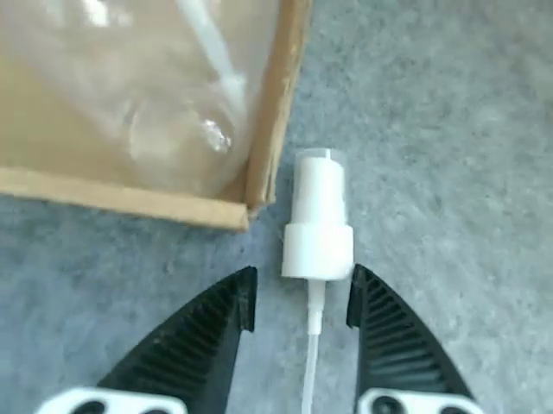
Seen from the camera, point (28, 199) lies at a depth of 12.4 cm.
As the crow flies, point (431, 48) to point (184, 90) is 9.7 cm.
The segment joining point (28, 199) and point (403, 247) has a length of 12.7 cm.
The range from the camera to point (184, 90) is 13.4 cm.
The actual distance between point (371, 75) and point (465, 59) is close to 4.1 cm.
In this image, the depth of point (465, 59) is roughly 15.6 cm.
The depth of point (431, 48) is 15.4 cm.
